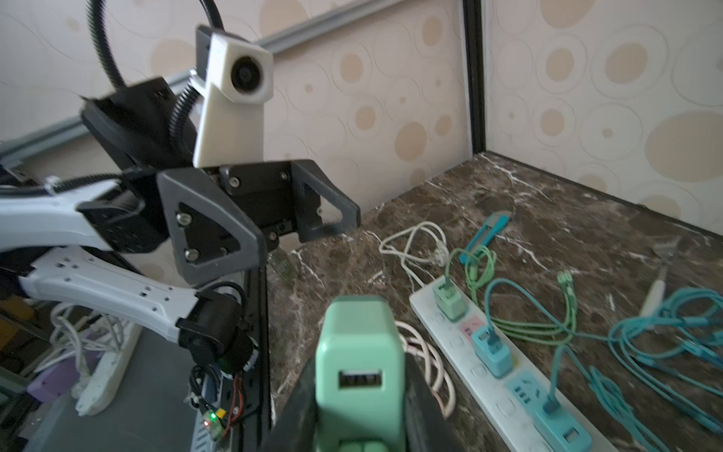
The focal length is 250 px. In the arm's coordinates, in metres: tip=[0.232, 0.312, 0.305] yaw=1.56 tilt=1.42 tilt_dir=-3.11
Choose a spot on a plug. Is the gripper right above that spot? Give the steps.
Plug: pixel (493, 352)
Going straight down, the gripper lands at: (358, 368)
Offset right in the picture ≈ 0.093 m
Offset up in the picture ≈ 0.104 m
Picture right, in the arm's axes = (cos(yaw), sin(yaw)) = (cos(1.56), sin(1.56)) = (0.011, 1.000)
Picture up, in the arm's axes = (-sin(yaw), cos(yaw)) = (-1.000, 0.011)
Move = offset right × picture right + offset up × picture up = 0.093 × (0.011, 1.000) + 0.104 × (-1.000, 0.011) = (-0.103, 0.094) m
Goal = tip + move = (0.232, 0.312) + (-0.103, 0.094) = (0.129, 0.406) m
Distance to move = √((-0.103)² + 0.094²) = 0.139 m
Lined up (within 0.02 m)? 0.139 ≥ 0.02, so no
